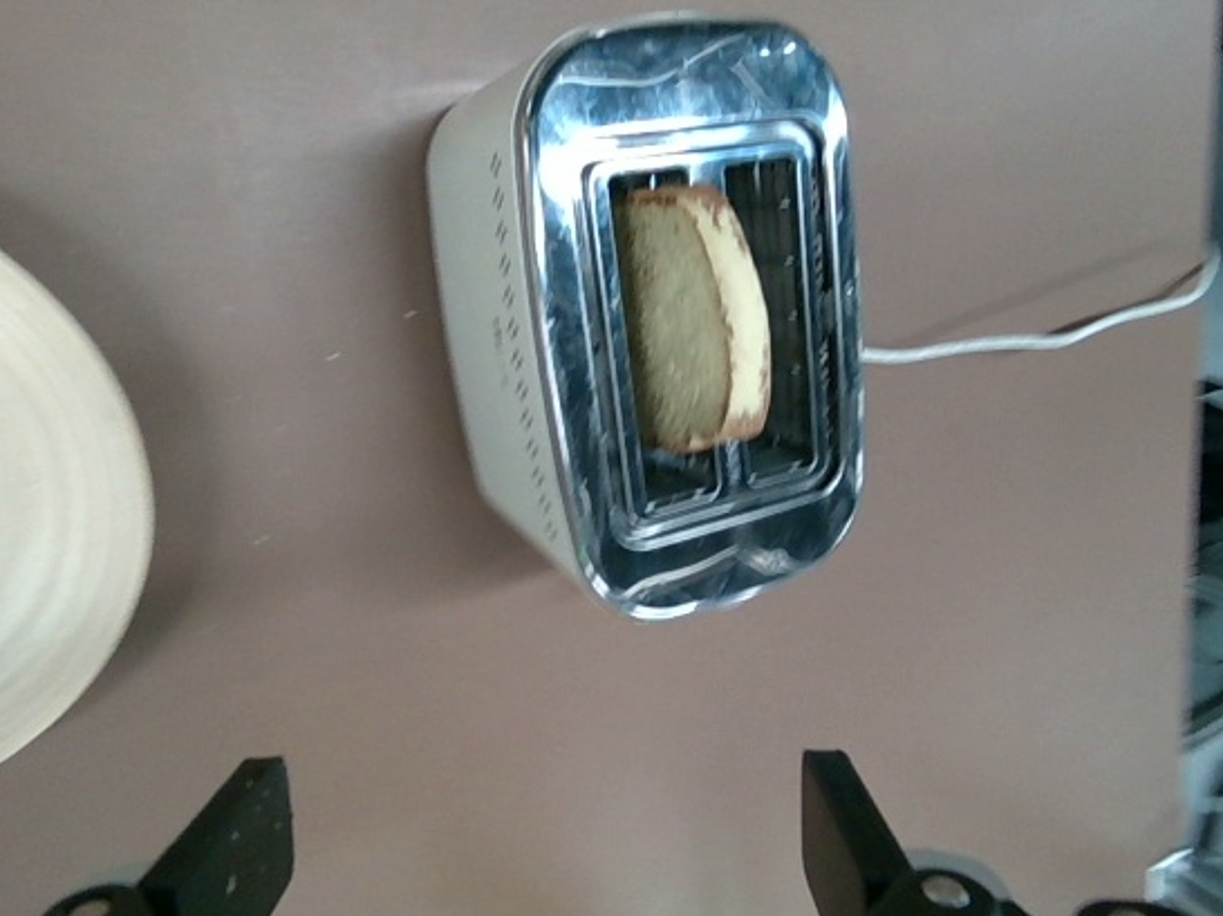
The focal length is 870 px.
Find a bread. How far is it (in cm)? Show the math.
Location: (693, 316)
Opposite edges: (680, 186), (712, 446)
Apparent size = √((712 - 680)² + (446 - 186)²) = 262 px
Actual size ≈ 10.0 cm
Distance from the camera = focal length × actual size / apparent size = 870 × 10.0 / 262 = 33.2 cm
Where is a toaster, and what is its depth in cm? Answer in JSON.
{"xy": [558, 361], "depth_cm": 34.2}
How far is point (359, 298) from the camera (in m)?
0.48
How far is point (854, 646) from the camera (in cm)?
67.8
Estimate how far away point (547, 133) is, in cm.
32.0
